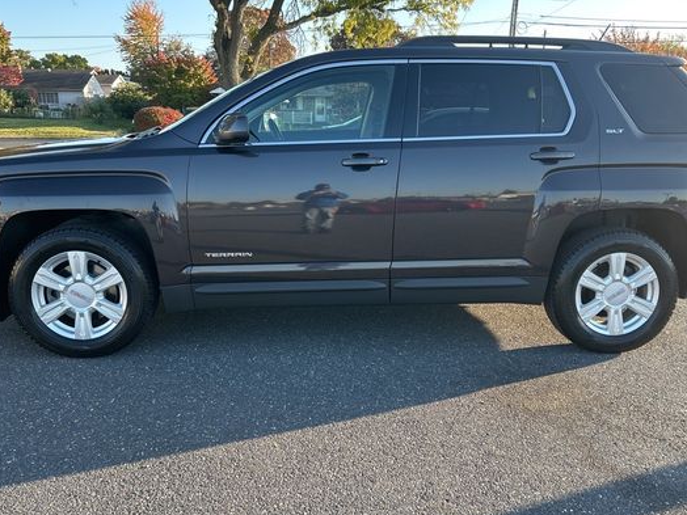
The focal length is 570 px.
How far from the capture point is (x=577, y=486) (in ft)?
8.29

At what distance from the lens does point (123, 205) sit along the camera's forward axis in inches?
138

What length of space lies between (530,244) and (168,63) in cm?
3578

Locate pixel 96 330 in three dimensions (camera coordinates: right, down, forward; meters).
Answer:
(-1.58, 0.47, 3.70)

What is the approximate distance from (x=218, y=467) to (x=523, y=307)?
3021 mm

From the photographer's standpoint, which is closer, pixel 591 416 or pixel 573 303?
pixel 591 416

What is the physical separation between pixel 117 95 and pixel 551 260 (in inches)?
1585

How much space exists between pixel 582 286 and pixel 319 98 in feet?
7.01

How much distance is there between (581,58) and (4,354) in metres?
4.24

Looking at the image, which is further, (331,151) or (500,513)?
(331,151)

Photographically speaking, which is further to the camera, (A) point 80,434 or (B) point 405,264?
(B) point 405,264

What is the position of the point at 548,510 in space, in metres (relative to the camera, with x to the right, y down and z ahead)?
(0.85, 1.05, 2.37)

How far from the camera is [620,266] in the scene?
3786mm

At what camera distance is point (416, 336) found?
4.12 meters

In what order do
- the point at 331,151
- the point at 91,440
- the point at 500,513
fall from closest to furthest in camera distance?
the point at 500,513 < the point at 91,440 < the point at 331,151

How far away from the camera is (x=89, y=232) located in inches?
141

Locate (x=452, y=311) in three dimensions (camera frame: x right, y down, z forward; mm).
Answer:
(887, 434, 4621)

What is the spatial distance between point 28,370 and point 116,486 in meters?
1.43

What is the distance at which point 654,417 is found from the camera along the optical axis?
3.10 metres

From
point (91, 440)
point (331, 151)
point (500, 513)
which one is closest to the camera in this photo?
point (500, 513)

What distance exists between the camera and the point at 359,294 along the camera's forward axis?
3711mm

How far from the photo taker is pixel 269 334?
4.12m

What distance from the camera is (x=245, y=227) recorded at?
3.55 m
